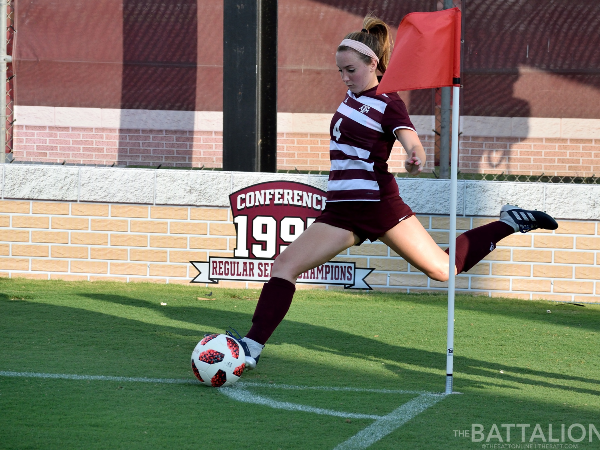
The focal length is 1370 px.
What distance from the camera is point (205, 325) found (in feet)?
36.6

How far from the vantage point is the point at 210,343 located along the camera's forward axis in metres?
7.89

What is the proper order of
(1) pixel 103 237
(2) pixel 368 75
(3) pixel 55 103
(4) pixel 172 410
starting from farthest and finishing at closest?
(3) pixel 55 103
(1) pixel 103 237
(2) pixel 368 75
(4) pixel 172 410

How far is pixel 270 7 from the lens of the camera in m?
14.3

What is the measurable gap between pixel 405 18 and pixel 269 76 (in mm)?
6760

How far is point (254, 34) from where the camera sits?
46.4 ft

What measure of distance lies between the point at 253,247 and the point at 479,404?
22.8 ft

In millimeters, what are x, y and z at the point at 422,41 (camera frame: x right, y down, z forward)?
(675, -1014, 7564)

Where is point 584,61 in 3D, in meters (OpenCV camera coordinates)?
(3.01, -1.74, 14.50)

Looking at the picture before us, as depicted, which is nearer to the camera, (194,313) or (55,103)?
(194,313)

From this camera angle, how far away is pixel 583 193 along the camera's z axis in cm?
1361

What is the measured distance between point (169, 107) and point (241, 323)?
7.25 m

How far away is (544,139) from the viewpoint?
14.4 m

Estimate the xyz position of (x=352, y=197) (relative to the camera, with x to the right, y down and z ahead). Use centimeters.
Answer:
(31, -16, 810)

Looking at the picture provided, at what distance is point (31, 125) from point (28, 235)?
10.0 feet

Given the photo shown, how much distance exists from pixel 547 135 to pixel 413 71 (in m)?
7.25

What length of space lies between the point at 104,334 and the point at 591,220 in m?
5.53

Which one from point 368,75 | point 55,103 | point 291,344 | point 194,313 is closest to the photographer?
point 368,75

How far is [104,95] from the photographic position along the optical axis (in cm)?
1806

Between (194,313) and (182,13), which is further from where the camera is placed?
(182,13)

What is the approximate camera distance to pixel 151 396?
7288mm

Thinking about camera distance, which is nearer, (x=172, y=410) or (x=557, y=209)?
(x=172, y=410)

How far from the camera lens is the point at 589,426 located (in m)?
6.62
